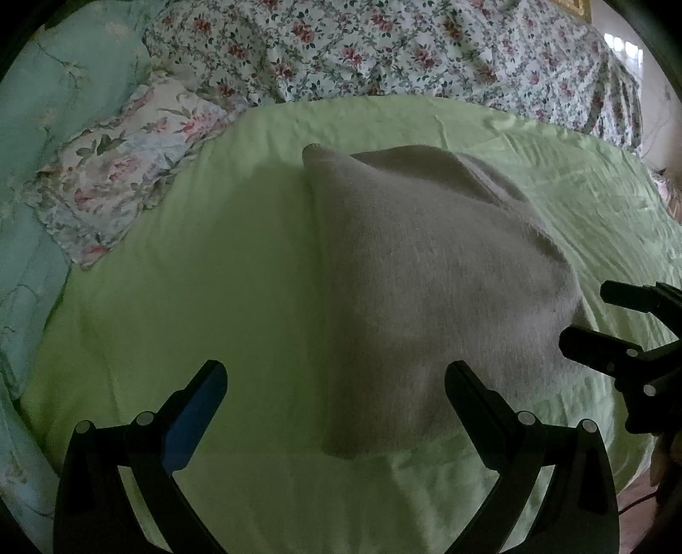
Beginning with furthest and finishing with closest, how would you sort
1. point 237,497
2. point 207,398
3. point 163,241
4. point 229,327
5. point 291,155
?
point 291,155 → point 163,241 → point 229,327 → point 237,497 → point 207,398

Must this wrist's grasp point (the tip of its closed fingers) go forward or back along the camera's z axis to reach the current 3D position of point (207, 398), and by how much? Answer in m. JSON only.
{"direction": "back", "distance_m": 0.045}

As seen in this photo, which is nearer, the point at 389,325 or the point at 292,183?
the point at 389,325

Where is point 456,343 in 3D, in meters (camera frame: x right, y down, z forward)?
(0.072, 0.034, 0.144)

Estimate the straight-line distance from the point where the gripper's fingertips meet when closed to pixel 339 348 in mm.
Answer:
13

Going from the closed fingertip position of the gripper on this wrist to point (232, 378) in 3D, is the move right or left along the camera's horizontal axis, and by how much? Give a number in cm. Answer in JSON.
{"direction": "left", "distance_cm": 8.3}

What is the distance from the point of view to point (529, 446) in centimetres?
5.0

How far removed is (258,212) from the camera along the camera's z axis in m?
0.300

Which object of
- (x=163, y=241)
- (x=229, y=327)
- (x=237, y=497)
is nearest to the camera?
(x=237, y=497)

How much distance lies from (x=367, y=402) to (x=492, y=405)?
0.073 m

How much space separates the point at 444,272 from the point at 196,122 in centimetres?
49.5

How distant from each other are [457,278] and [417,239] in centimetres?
3.8

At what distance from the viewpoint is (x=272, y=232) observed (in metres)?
0.279

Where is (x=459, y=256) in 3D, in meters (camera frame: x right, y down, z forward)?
(0.085, -0.021, 0.168)

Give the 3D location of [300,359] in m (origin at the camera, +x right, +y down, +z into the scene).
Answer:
(-0.028, 0.056, 0.198)

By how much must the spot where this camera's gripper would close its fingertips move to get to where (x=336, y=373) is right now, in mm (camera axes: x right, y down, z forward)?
(0, 12, 10)

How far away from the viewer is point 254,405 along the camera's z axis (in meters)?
0.180

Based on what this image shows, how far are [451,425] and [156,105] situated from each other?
1.984 ft

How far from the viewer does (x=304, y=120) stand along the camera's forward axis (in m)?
0.398

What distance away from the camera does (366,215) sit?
0.579 feet

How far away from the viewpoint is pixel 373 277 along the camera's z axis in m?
0.155

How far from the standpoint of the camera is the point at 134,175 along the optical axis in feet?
1.010

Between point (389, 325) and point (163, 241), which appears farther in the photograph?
point (163, 241)

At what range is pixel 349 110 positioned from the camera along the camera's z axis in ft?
1.326

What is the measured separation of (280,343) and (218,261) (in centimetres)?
12.5

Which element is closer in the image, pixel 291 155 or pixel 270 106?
pixel 291 155

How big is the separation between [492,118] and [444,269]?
48.2cm
